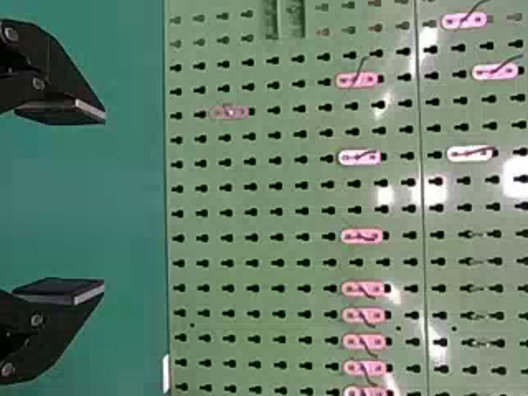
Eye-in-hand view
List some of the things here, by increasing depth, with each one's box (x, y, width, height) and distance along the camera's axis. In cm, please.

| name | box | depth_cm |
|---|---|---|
| pink hook tag | [472, 63, 48, 18] | 64.2 |
| pink hook tag | [441, 12, 47, 18] | 65.7 |
| pink hook tag | [340, 228, 43, 16] | 67.0 |
| pink hook tag | [342, 282, 44, 15] | 67.0 |
| pink hook tag | [343, 360, 45, 16] | 67.1 |
| pink hook tag | [342, 309, 46, 16] | 67.1 |
| pink hook tag | [342, 333, 46, 18] | 67.1 |
| pink hook tag | [338, 150, 43, 17] | 67.8 |
| pink hook tag | [335, 73, 45, 16] | 68.1 |
| pink hook tag | [210, 104, 39, 16] | 71.0 |

